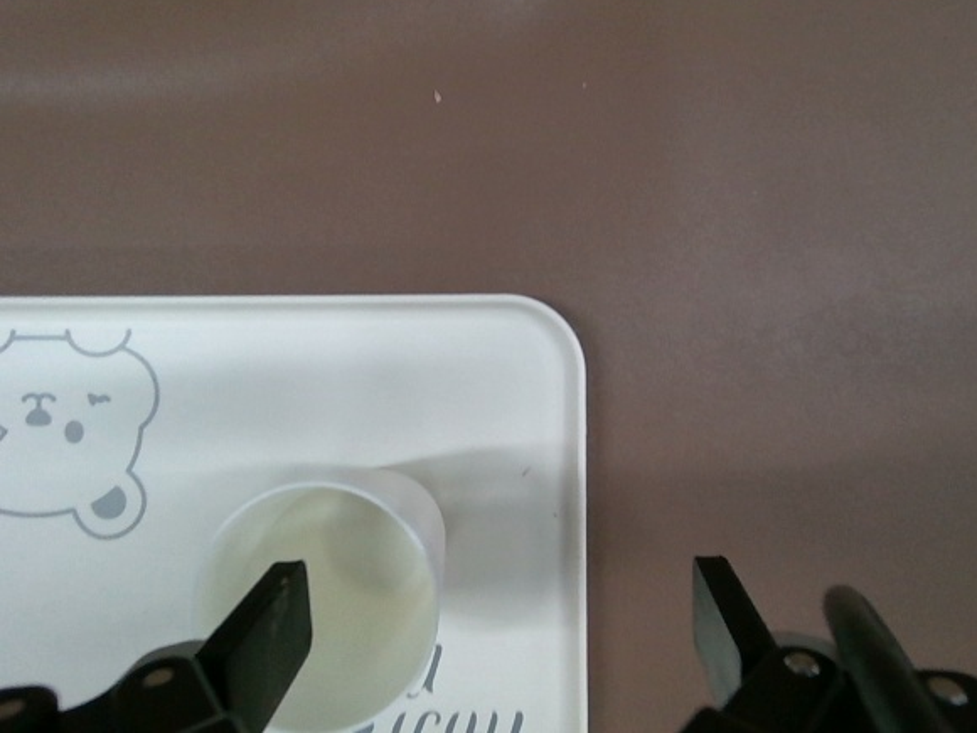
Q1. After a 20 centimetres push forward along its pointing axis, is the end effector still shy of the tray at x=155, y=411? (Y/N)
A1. N.

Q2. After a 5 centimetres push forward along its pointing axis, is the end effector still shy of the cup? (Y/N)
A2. Y.

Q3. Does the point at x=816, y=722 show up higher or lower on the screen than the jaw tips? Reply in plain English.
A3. The point at x=816, y=722 is lower in the camera image.

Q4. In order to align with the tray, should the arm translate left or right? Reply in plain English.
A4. The lateral correction needed for the tray is to the left.

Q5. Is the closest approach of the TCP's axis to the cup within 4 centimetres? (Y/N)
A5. N.

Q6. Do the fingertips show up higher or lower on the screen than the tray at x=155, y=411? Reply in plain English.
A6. In the picture, the fingertips appear lower than the tray at x=155, y=411.

